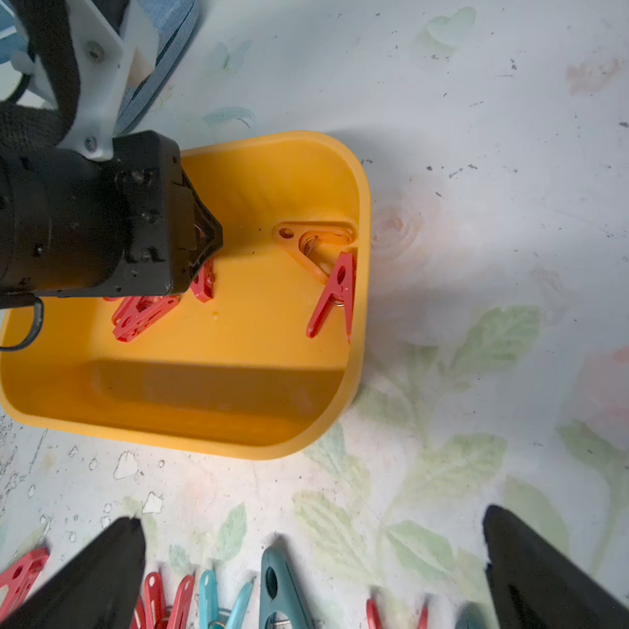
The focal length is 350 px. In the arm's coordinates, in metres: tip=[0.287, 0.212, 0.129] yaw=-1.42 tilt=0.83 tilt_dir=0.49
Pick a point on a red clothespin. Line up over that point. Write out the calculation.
Red clothespin: pixel (21, 575)
Where the gripper would land: (375, 484)
Error right in the picture ≈ -0.261 m
Error up in the picture ≈ -0.068 m
Picture right, in the arm's axes = (cos(yaw), sin(yaw)) = (cos(-1.42), sin(-1.42)) = (0.150, -0.989)
Picture up, in the arm's axes = (-sin(yaw), cos(yaw)) = (0.989, 0.150)
Move = error right × picture right + error up × picture up = -0.261 × (0.150, -0.989) + (-0.068) × (0.989, 0.150) = (-0.106, 0.248) m
Target = tip + move = (0.287, 0.212) + (-0.106, 0.248) = (0.181, 0.460) m
Distance to move = √((-0.106)² + 0.248²) = 0.270 m
Lined up to begin with (within 0.02 m)? 0.270 ≥ 0.02, so no
